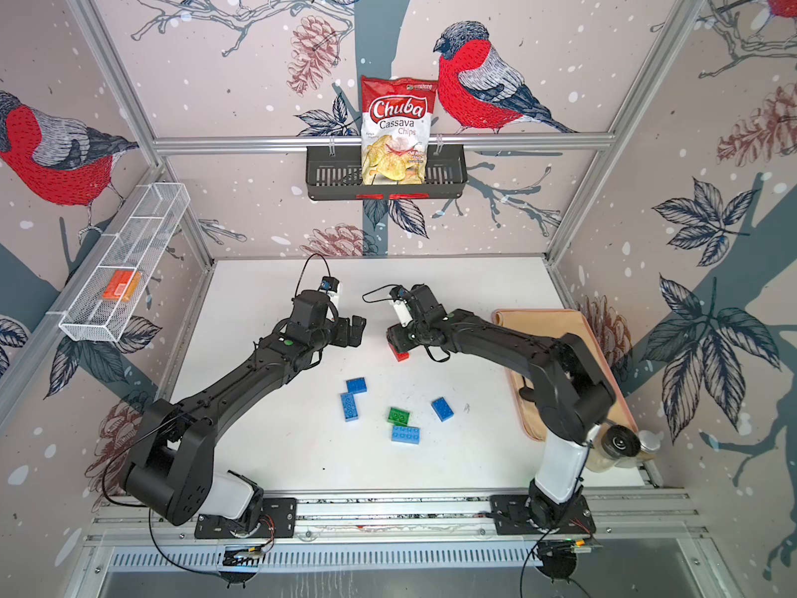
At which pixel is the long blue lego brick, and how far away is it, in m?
(350, 413), 0.880 m
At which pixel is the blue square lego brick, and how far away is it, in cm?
(439, 406), 88.5 cm
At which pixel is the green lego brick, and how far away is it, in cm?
(399, 417), 87.5 cm
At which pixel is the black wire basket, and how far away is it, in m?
(330, 172), 0.963 m
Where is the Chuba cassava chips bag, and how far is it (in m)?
(396, 111), 0.866 m
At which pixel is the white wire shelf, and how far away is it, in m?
(99, 311), 0.708 m
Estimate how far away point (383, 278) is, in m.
1.240
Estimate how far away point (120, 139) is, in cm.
85.1
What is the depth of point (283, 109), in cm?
91.3
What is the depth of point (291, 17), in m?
0.770
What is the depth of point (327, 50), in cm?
82.0
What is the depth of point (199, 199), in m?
1.097
